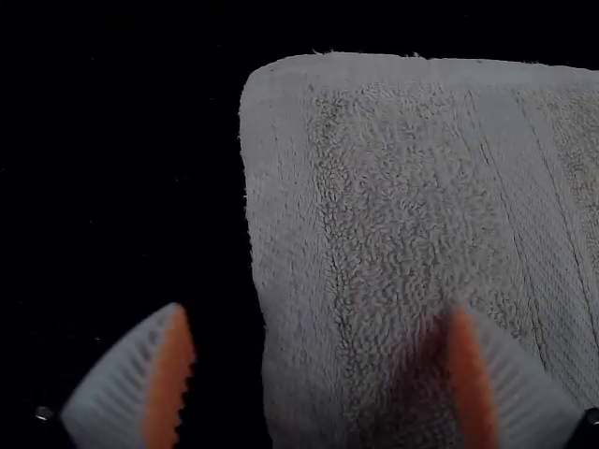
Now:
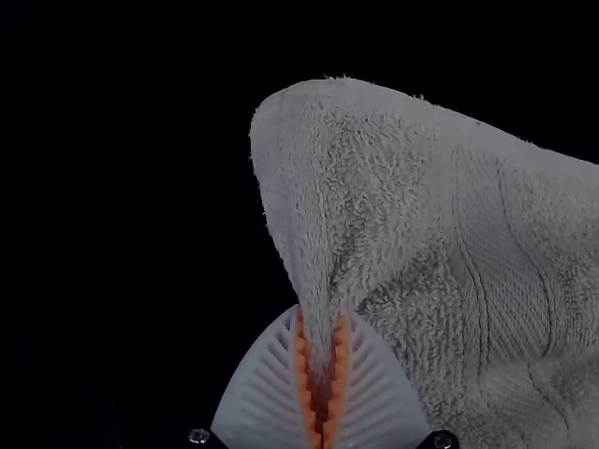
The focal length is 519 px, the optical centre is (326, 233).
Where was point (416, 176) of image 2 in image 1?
moved
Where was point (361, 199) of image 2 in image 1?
moved
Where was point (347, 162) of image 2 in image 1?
moved
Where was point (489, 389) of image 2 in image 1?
out of view
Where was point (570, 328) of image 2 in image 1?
out of view
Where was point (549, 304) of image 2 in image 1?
out of view
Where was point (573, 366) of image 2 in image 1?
out of view
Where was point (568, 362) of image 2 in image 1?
out of view
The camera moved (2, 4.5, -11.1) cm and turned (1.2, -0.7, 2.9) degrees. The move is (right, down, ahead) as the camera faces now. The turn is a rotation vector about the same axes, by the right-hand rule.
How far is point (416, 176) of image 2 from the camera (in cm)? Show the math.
Same point in image 1: it moved, so can't triangulate
Depth ≈ 15.5 cm
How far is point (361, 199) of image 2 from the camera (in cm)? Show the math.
Same point in image 1: it moved, so can't triangulate
Depth ≈ 15.0 cm
